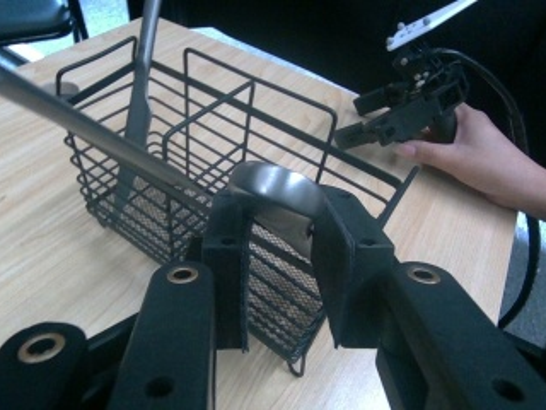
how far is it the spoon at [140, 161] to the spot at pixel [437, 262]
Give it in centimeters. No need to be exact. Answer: They're about 28cm apart.
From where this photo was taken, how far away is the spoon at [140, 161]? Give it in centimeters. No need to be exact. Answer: It's 15cm away.
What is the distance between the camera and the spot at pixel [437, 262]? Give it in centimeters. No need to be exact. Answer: It's about 34cm away.
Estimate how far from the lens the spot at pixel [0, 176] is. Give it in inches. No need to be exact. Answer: Somewhere near 13in.
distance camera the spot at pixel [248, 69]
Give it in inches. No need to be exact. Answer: Somewhere near 21in.
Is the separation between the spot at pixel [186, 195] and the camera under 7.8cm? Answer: no
